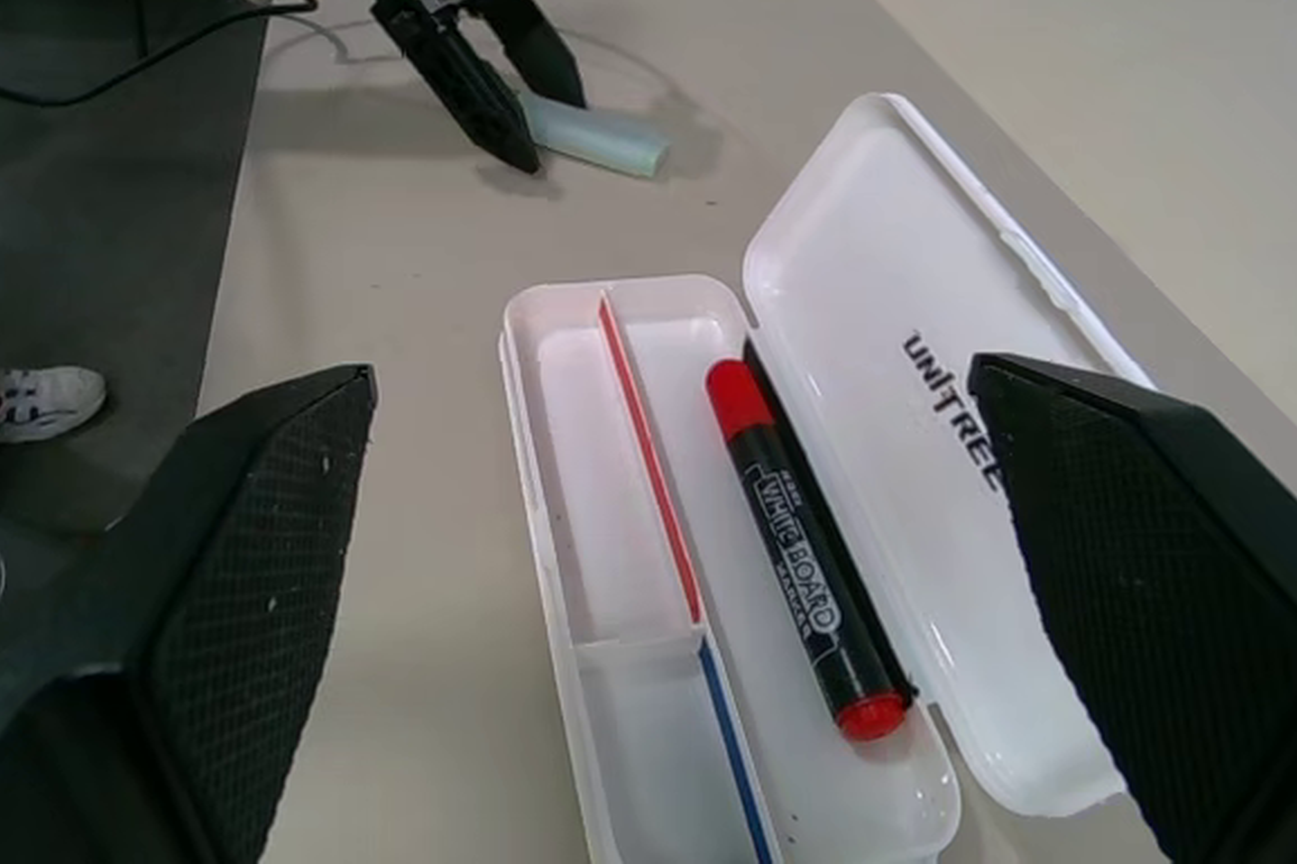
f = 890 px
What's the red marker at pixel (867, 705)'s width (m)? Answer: 0.016 meters
